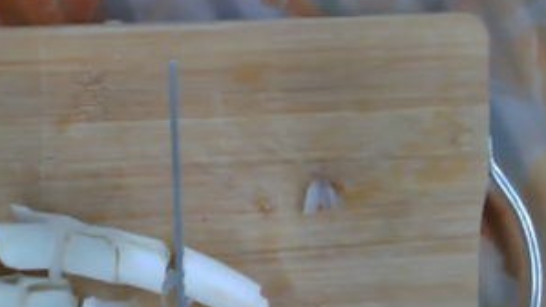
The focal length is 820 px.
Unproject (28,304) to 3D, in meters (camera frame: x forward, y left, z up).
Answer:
(0.314, 0.096, -0.059)

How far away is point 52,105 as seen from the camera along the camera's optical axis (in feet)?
1.067

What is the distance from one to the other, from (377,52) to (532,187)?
0.326 feet

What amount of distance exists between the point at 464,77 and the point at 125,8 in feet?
0.475

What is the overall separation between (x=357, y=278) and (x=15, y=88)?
162mm

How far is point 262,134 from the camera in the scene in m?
0.341

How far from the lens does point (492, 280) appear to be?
38.1 centimetres

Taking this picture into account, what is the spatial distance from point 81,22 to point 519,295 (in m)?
0.229

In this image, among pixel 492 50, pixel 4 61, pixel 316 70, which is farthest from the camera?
pixel 492 50

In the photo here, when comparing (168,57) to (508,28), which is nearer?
(168,57)

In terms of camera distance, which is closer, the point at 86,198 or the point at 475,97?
the point at 86,198

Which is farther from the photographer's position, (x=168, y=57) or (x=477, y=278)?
(x=477, y=278)

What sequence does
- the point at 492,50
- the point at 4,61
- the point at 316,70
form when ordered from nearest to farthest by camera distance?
the point at 4,61
the point at 316,70
the point at 492,50

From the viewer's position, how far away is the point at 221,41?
33.5 cm

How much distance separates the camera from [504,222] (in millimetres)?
379

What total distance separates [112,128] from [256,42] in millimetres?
68

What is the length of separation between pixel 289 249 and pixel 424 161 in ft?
0.222

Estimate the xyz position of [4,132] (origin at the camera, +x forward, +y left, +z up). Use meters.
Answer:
(0.323, 0.108, 0.009)

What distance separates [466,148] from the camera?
35.7cm

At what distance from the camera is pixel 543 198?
385 mm

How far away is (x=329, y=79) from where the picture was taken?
0.344 m

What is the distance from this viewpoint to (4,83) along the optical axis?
0.321 meters

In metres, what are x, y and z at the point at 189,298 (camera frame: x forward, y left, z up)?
(0.336, 0.034, -0.060)
